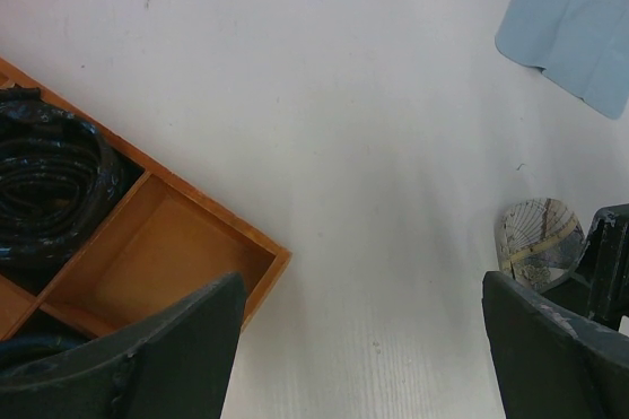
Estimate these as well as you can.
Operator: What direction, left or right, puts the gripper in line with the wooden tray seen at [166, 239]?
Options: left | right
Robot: left
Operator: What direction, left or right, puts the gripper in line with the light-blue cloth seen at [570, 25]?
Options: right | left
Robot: right
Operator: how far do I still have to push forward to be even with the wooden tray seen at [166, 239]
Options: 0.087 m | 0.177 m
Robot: 0.087 m
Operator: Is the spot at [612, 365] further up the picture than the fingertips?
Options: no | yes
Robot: no
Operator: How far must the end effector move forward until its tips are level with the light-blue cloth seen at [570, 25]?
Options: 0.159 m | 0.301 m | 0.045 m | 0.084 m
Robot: 0.301 m
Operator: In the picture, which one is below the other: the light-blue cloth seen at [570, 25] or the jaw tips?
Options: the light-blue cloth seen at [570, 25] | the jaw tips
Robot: the jaw tips
